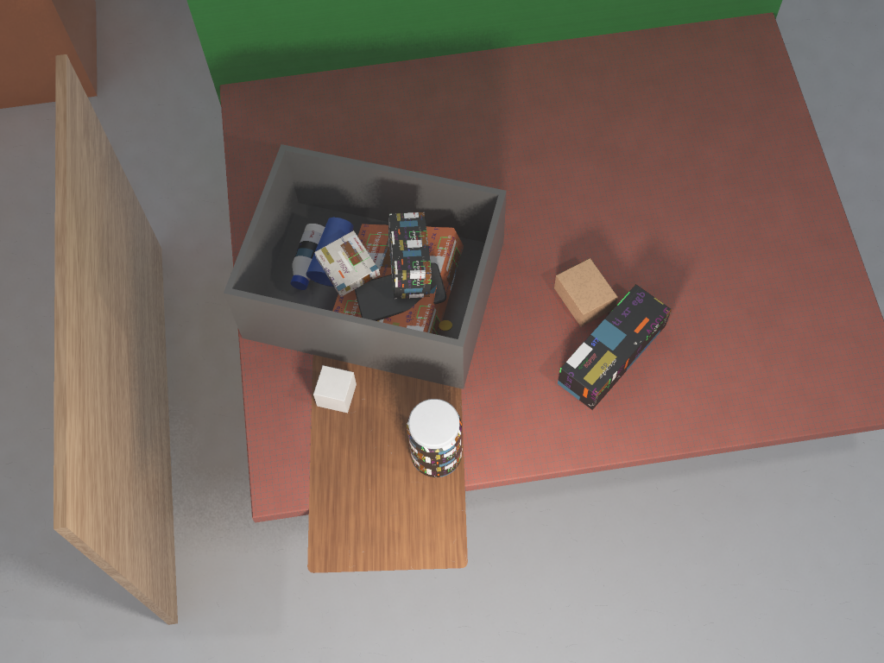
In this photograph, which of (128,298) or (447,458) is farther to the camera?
(128,298)

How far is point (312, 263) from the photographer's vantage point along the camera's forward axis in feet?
6.277

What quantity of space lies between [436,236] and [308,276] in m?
0.231

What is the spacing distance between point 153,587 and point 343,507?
575 mm

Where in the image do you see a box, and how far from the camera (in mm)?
(347, 263), 1875 mm

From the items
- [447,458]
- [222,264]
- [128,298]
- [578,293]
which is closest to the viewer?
[447,458]

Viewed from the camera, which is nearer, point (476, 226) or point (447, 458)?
point (447, 458)

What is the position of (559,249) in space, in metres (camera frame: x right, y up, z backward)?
(0.214, 0.148, -2.029)

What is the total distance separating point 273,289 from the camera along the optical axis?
2003mm

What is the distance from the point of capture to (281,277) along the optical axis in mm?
2014

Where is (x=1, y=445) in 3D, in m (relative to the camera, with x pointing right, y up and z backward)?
(-0.996, -0.258, -2.530)

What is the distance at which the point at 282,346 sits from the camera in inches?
76.83

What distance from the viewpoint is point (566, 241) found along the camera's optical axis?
2.037m

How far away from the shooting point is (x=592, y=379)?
72.60 inches

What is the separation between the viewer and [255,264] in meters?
1.907

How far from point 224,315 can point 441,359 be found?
0.987m

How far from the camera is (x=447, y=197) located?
193.2cm

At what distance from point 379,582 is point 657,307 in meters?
0.896
